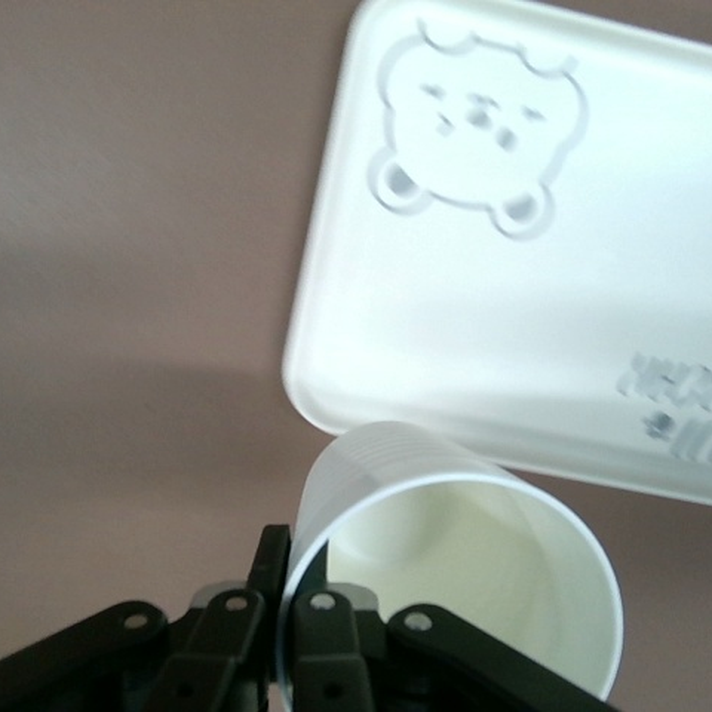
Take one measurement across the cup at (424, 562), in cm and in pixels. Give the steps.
Real size ≈ 7.5 cm
Endpoints: (288, 567), (605, 556)
Apparent size = sqrt((605 - 288)^2 + (567 - 556)^2) = 317 px
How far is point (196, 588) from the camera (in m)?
0.326
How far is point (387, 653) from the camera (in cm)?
11.0
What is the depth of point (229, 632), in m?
0.108
